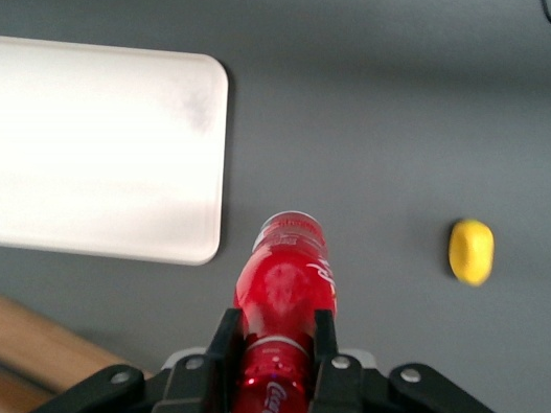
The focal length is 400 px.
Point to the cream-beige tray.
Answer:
(84, 146)

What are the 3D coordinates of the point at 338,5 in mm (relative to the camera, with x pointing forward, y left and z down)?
(469, -75, -240)

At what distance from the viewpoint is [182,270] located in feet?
1.853

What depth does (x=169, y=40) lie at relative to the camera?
49.3 cm

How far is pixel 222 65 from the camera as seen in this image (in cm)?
49.5

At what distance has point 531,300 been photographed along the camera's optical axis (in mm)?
538

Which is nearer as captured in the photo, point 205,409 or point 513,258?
point 205,409

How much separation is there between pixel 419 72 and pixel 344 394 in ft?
1.530

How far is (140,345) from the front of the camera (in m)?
0.598

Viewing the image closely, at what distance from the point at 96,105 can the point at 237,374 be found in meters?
0.479

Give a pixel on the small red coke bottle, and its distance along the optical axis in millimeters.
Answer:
(283,297), 165 millimeters

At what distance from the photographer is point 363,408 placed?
0.308ft

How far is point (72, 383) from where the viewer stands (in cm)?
53.1

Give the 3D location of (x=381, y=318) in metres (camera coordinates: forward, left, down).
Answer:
(0.560, -0.148, 0.156)

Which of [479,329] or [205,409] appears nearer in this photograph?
[205,409]

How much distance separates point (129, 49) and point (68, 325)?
39.6cm

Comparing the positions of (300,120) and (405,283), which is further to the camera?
(405,283)

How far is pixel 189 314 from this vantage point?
1.902 ft

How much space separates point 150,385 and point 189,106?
0.446 m
